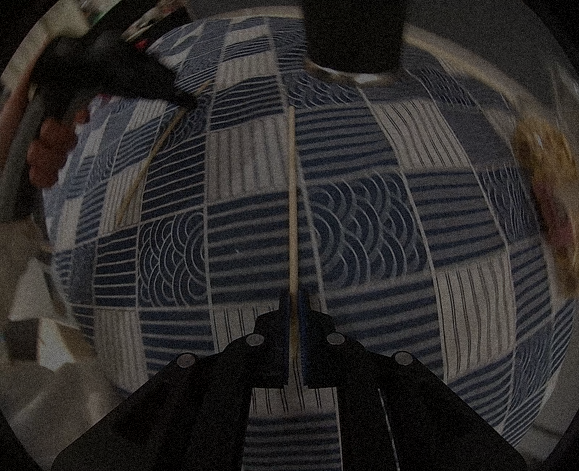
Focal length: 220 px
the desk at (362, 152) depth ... 0.142 meters.
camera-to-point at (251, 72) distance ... 0.192 meters.
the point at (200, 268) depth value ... 0.138 meters.
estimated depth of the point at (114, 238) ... 0.160 meters.
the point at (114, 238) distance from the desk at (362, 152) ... 0.222 meters.
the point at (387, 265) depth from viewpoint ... 0.120 meters.
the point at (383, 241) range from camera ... 0.124 meters.
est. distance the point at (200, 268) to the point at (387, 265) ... 0.116 meters.
